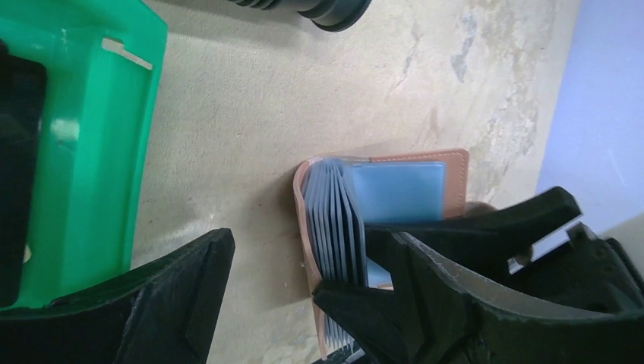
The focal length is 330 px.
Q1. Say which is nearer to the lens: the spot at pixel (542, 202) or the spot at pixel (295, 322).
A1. The spot at pixel (542, 202).

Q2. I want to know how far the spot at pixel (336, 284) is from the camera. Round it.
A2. About 17 cm.

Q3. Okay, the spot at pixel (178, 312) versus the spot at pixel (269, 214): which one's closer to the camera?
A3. The spot at pixel (178, 312).

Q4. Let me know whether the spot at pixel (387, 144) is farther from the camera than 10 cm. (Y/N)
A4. Y.

